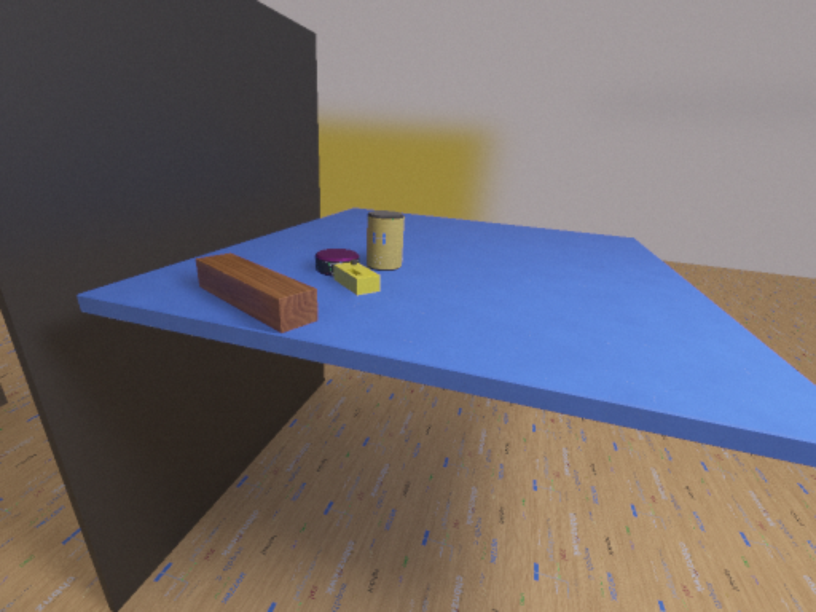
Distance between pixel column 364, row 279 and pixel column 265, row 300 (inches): 7.2 inches
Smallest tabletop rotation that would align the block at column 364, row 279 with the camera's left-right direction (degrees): 55 degrees
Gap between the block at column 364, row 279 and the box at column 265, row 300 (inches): 4.3 inches
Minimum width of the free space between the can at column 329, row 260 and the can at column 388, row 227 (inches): 0.8 inches
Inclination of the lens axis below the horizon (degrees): 22 degrees
